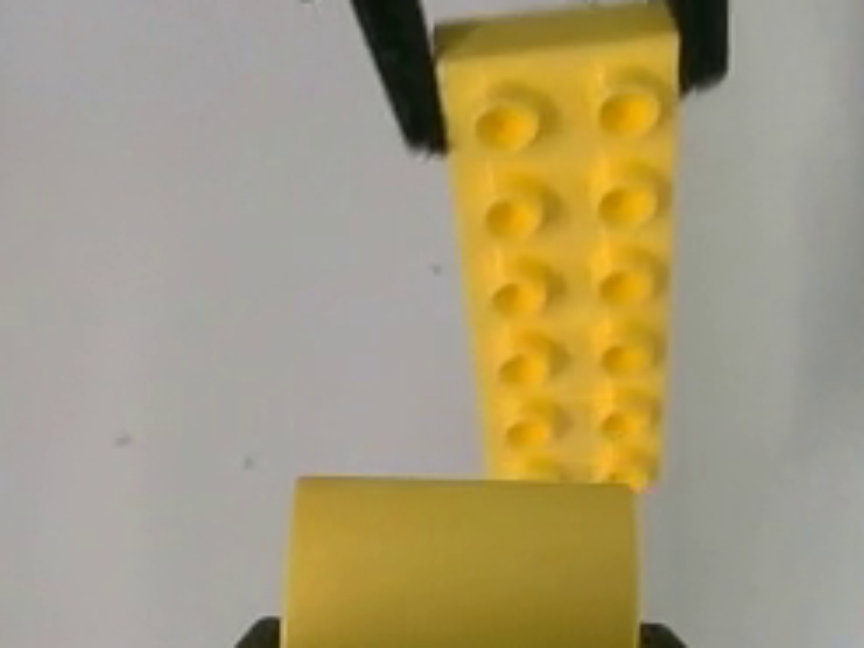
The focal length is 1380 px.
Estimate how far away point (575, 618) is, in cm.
12.0
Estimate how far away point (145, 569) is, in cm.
55.9
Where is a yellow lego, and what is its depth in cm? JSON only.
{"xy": [557, 96], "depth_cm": 17.0}
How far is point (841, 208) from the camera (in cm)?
36.8
